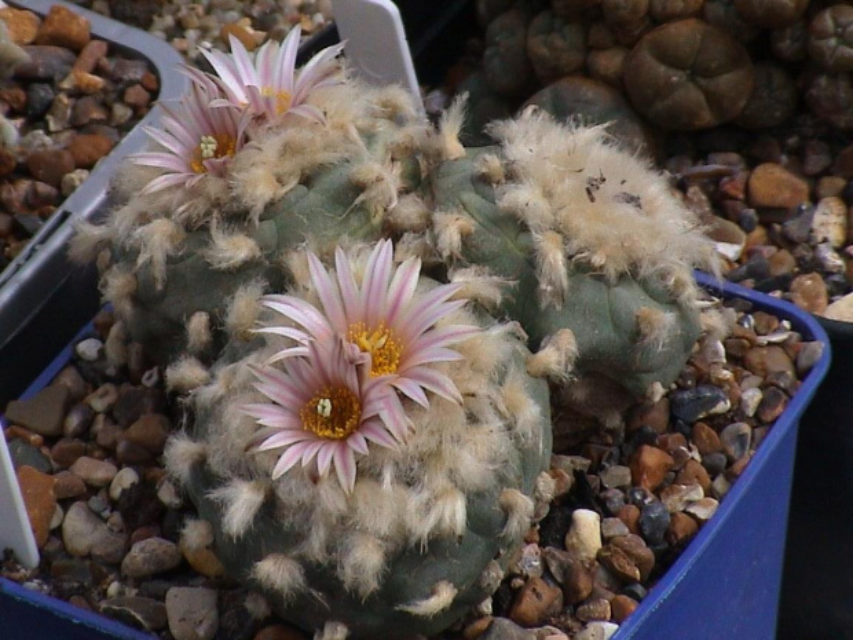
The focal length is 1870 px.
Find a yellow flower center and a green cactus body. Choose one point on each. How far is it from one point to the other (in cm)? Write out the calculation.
Yellow flower center: pixel (332, 413), depth ~ 29.3 cm
Green cactus body: pixel (586, 291), depth ~ 32.1 cm
Gap in the image plane ~ 4.7 cm
Depth gap = 32.1 - 29.3 = 2.8 cm
Total distance = sqrt(gap in the image plane**2 + depth gap**2) = sqrt(4.7**2 + 2.8**2) = 5.5 cm
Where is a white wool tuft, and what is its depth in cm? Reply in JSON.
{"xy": [551, 269], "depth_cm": 31.5}
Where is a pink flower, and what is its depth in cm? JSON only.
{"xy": [380, 322], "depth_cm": 29.9}
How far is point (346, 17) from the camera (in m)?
0.38
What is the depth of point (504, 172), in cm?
32.7
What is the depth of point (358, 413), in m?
0.29
